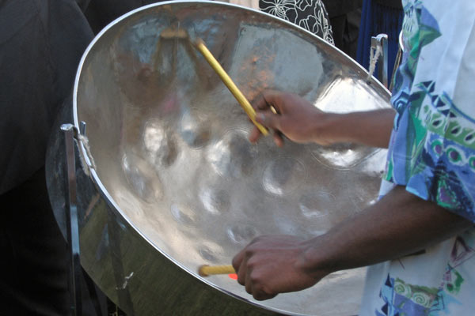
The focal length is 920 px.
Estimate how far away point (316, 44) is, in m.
1.413
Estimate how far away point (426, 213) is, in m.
0.810
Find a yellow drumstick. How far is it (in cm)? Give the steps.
Pixel: (229, 84)
Opposite edges: (197, 39), (266, 134)
Apparent size = √((266 − 197)² + (134 − 39)²) = 117 px
True size ≈ 17.5 cm
Depth = focal length × true size ÷ apparent size = 920 × 17.5 ÷ 117 = 137.6 cm
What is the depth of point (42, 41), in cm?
132.3
